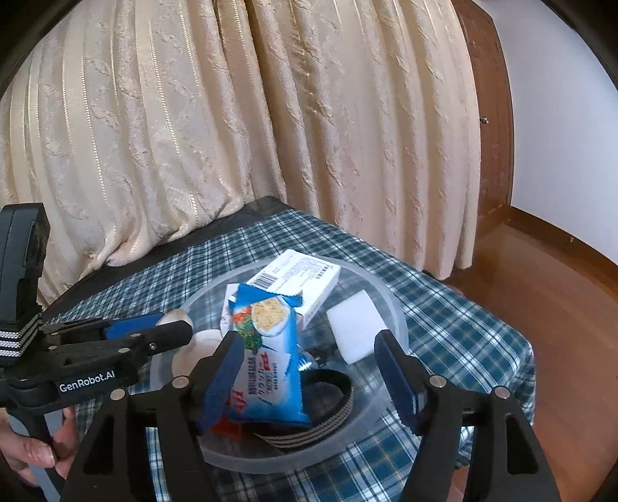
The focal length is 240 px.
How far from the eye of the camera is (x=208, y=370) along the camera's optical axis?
8.1 centimetres

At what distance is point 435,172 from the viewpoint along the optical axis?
34.74 inches

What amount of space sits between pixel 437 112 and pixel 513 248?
135.2cm

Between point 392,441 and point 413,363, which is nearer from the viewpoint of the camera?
point 413,363

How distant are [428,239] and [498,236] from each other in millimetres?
1133

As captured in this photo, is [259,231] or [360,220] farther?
[360,220]

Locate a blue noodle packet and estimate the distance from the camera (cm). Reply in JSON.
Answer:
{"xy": [267, 355], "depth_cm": 14.1}

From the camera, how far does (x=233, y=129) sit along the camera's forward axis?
0.48 metres

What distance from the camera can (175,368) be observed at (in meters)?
0.18

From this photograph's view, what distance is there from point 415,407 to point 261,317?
11.5cm

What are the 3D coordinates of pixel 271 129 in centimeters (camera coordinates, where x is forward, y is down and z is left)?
(54.2, -37.6, 10.2)

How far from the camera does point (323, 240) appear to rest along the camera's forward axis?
37.0cm

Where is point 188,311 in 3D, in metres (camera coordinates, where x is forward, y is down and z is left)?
(0.235, 0.044, 0.134)

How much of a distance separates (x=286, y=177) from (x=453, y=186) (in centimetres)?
79.7

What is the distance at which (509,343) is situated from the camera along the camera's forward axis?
0.494ft

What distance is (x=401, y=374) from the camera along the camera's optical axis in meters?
0.08

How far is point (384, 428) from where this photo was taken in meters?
0.13

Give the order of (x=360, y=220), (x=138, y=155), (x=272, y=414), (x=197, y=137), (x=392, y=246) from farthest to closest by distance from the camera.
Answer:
(x=392, y=246)
(x=360, y=220)
(x=197, y=137)
(x=138, y=155)
(x=272, y=414)
